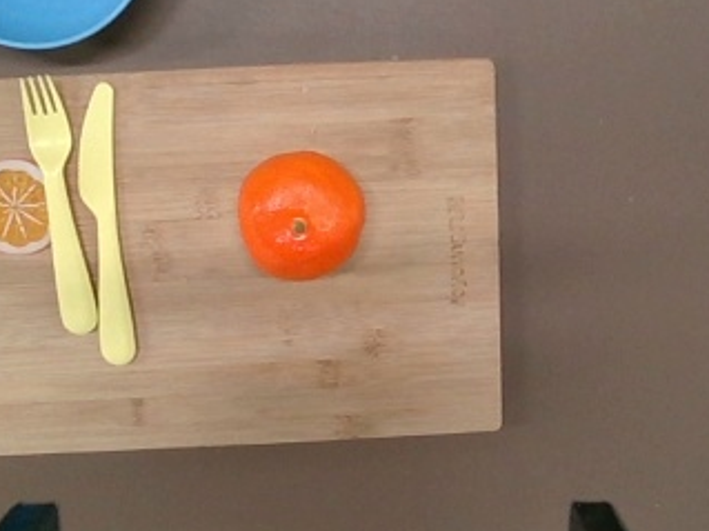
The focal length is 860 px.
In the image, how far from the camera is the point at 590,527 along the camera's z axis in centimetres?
14.1

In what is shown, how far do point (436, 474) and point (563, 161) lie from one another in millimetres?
223

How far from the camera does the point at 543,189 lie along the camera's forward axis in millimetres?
544

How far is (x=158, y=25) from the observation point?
52.0 centimetres

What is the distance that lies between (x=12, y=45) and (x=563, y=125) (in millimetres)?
329

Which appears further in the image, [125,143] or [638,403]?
[638,403]

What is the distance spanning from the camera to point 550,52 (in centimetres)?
52.6

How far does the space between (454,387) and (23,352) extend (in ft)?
0.895

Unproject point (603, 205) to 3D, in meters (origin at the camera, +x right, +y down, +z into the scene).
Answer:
(0.159, -0.039, 0.547)

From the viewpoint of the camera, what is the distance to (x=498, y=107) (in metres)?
0.533

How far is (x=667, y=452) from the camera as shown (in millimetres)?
583

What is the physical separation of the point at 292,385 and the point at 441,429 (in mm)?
100

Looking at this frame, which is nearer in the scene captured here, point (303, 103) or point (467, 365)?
point (303, 103)

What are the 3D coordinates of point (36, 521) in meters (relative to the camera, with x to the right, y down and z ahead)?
(-0.052, 0.042, 0.146)

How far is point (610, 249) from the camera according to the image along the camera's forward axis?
553mm

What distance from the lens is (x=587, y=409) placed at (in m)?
0.575

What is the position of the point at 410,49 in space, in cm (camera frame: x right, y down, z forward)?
(3.4, -13.4, 52.5)

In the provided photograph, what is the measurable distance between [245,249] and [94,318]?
103mm

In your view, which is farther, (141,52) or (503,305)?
(503,305)

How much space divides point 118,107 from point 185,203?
70 millimetres

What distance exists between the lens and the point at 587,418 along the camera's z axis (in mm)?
577
